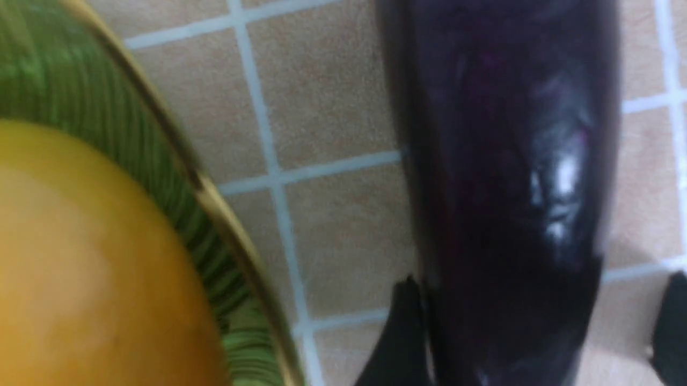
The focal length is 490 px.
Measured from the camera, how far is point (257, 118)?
0.408 feet

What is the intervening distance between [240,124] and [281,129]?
1.1 cm

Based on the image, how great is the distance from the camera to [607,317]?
0.127 metres

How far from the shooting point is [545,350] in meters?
0.093

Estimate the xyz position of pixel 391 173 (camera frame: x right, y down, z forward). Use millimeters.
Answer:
(10, -7, 125)

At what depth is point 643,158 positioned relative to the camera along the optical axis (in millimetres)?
120

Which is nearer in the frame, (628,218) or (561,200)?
(561,200)

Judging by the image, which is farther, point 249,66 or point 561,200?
point 249,66

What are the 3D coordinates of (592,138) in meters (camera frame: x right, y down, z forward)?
(0.040, -0.011, 0.083)

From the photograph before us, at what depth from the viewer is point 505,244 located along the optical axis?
8.8 cm

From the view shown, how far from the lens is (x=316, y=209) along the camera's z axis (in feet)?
0.418

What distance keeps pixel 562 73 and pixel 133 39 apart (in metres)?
0.101

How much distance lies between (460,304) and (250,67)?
7.6cm

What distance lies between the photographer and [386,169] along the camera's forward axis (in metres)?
0.125

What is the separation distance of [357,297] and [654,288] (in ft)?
0.250

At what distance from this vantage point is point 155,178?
114mm

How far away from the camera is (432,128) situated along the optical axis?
8.8 cm

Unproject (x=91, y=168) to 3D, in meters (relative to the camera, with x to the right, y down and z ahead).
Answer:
(-0.052, -0.007, 0.097)

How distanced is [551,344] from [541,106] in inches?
1.76

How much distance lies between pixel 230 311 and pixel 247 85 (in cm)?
5.6

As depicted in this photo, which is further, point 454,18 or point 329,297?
point 329,297
